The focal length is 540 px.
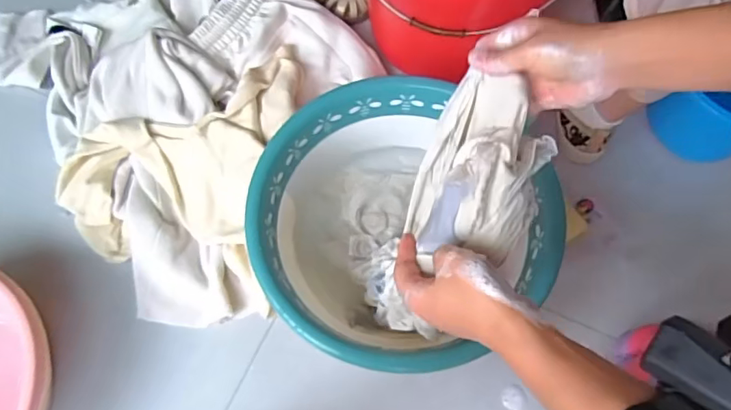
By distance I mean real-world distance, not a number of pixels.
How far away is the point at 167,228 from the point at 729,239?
0.798 metres

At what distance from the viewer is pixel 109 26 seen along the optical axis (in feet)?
2.844

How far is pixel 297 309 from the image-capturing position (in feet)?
1.989

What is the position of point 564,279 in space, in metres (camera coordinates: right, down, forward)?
(0.274, 0.102, 0.738)

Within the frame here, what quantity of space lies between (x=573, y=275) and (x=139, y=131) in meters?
0.640

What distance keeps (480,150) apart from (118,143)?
558 millimetres

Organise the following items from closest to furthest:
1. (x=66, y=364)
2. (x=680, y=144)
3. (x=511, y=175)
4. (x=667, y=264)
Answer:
(x=511, y=175), (x=66, y=364), (x=667, y=264), (x=680, y=144)

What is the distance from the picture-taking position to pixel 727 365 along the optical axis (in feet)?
0.888

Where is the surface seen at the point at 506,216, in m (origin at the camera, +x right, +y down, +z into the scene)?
(0.113, 0.009, 0.430)

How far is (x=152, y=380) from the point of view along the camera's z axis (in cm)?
70.0

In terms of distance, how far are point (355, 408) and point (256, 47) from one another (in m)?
0.540

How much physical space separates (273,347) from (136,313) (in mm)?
190

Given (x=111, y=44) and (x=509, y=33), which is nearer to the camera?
(x=509, y=33)

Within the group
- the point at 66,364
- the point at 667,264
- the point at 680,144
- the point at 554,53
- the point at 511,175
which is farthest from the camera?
the point at 680,144

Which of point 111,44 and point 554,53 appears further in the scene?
point 111,44

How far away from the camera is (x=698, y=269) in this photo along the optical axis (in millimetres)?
742

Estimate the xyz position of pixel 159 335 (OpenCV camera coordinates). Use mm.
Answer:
(-276, 176, 719)

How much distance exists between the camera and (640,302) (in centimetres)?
72.0

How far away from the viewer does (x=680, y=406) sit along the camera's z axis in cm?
28.2

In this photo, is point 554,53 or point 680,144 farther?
point 680,144

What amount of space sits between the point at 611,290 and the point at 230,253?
517 mm

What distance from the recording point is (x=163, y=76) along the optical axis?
0.773 meters

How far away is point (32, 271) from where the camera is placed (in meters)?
0.687
